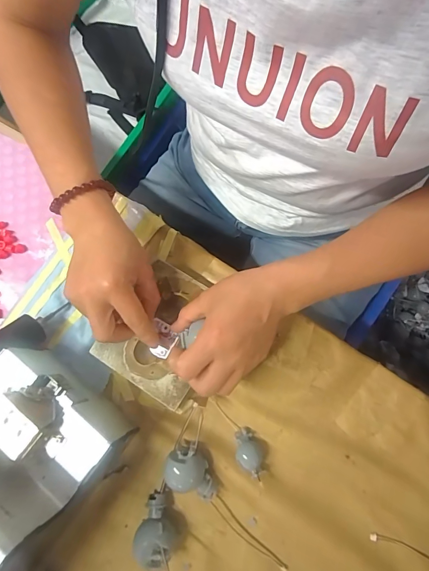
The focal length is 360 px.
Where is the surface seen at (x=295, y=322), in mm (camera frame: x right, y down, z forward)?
(84, 37, 371)

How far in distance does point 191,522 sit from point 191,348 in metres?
0.180

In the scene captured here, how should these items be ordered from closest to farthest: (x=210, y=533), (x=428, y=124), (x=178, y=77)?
(x=428, y=124) → (x=178, y=77) → (x=210, y=533)

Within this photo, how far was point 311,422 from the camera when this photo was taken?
0.353 meters

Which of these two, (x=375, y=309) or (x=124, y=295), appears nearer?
(x=124, y=295)

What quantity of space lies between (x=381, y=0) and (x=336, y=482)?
0.364m

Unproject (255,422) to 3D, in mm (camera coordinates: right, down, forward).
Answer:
(40, 132, 359)

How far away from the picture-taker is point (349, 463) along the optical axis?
34.5 centimetres

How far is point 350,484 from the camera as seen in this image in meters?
0.341

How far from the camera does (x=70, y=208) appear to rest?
1.042 ft

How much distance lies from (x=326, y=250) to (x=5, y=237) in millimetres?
358

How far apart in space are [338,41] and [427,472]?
366 millimetres

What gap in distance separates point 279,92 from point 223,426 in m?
0.299

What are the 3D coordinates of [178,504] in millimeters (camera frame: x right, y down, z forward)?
(-33, 204, 354)

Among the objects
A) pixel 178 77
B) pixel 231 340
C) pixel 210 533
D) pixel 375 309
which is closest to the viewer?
pixel 178 77

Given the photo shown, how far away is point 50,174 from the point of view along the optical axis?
31.8cm

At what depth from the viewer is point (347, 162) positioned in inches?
8.54

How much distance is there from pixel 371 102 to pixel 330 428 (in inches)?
11.45

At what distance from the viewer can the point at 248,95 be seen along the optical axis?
211 mm

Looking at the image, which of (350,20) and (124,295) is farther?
(124,295)

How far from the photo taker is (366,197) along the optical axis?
33.9 centimetres

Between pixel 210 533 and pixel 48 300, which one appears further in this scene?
pixel 48 300

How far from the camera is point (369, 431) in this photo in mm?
349
